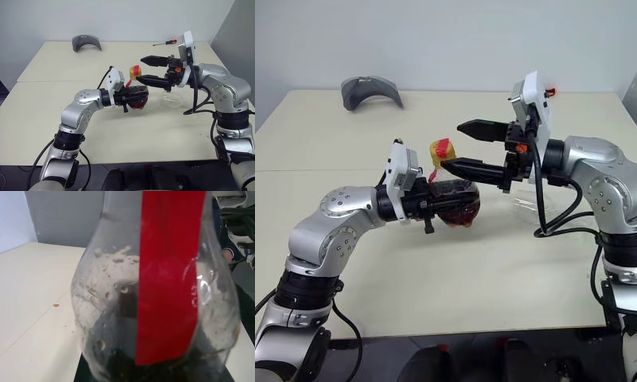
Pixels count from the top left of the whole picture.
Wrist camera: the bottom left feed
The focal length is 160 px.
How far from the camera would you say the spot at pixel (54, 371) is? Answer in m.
0.242m.

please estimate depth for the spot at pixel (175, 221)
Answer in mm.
119mm.

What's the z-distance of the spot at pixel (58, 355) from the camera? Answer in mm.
265mm.

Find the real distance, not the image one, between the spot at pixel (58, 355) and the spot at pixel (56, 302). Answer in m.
0.153m.

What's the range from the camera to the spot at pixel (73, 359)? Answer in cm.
26.0cm.

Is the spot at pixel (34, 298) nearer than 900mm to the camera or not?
Yep.

